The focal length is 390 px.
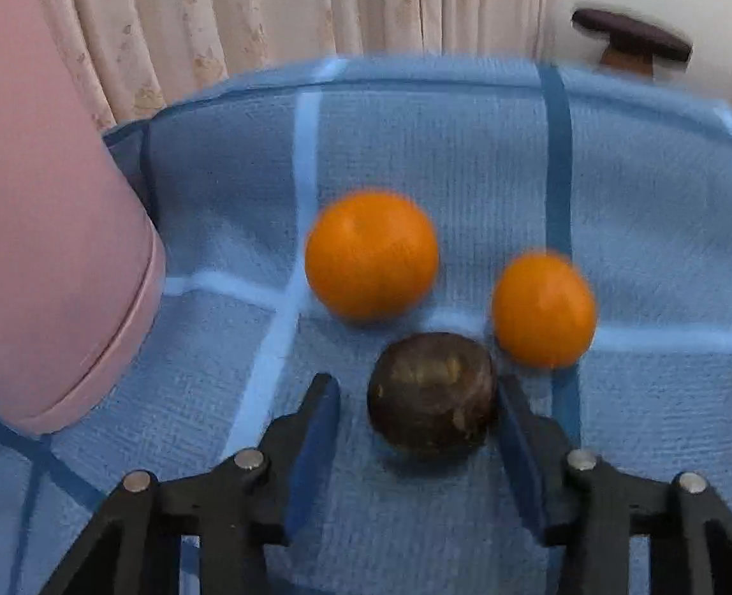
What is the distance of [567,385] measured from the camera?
0.403 ft

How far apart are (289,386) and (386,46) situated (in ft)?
3.90

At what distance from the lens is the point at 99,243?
0.13m

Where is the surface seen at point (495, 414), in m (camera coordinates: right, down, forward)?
(0.037, 0.035, 0.107)

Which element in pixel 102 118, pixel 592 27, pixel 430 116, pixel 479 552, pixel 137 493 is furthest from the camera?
pixel 592 27

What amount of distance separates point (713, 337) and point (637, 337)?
0.132ft

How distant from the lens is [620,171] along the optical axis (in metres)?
0.13

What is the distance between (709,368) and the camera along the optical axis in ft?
0.36

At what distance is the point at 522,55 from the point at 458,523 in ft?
7.28

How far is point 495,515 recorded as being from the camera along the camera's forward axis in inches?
3.94

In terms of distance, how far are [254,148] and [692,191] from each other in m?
0.20

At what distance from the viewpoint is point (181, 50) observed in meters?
0.62

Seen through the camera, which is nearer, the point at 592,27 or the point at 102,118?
the point at 102,118

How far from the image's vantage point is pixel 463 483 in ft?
0.35

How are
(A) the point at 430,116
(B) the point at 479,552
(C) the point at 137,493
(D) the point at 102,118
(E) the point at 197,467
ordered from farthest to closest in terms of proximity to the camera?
(D) the point at 102,118 > (A) the point at 430,116 > (E) the point at 197,467 > (B) the point at 479,552 > (C) the point at 137,493

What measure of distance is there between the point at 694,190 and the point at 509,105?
94mm

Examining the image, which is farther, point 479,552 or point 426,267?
point 426,267

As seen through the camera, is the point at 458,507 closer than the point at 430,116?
Yes

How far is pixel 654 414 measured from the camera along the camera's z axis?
0.11m

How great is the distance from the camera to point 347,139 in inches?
6.00

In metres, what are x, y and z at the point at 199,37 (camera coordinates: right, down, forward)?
(-0.351, -0.509, 0.610)

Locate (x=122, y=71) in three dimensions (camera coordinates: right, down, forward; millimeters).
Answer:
(-487, -420, 555)

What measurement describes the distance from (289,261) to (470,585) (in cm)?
14.3
